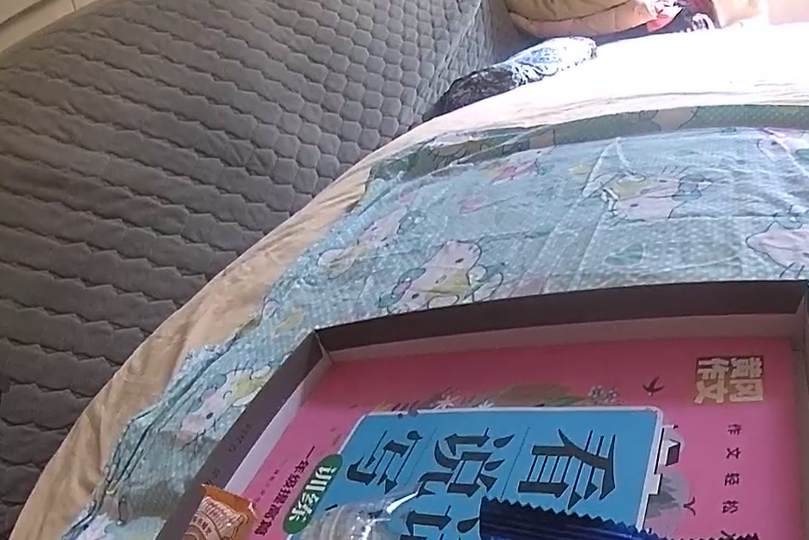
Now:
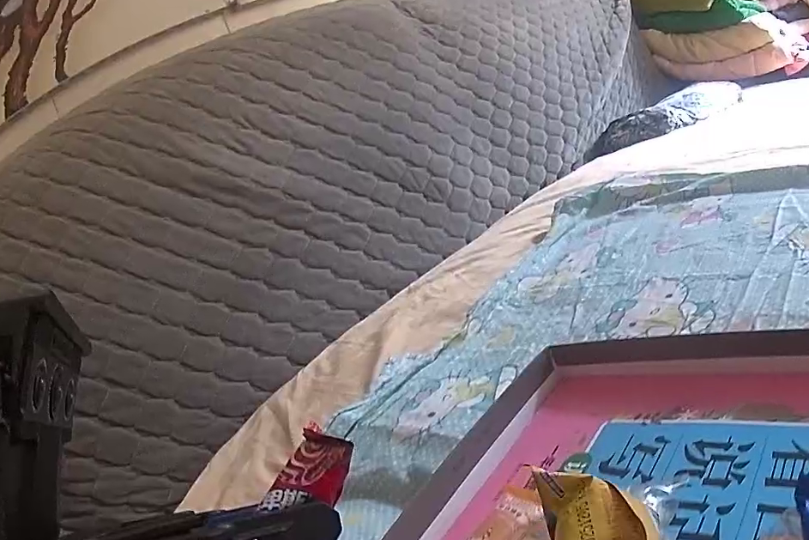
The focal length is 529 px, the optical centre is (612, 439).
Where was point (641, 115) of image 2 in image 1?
[484, 72]
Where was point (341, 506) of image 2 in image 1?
[130, 526]
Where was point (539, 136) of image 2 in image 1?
[374, 98]
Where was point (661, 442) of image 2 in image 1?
[413, 438]
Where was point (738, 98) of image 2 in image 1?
[591, 53]
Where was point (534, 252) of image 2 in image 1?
[342, 222]
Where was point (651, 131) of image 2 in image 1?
[493, 89]
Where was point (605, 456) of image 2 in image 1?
[355, 458]
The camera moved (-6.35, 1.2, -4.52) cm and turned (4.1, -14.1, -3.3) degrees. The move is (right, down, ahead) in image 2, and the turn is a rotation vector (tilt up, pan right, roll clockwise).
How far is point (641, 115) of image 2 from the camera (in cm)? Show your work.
In image 1: (484, 72)
Lens distortion: too large to triangulate
Depth ≈ 108.1 cm
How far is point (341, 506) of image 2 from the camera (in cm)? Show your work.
In image 1: (130, 526)
Lens distortion: too large to triangulate
Depth ≈ 37.6 cm
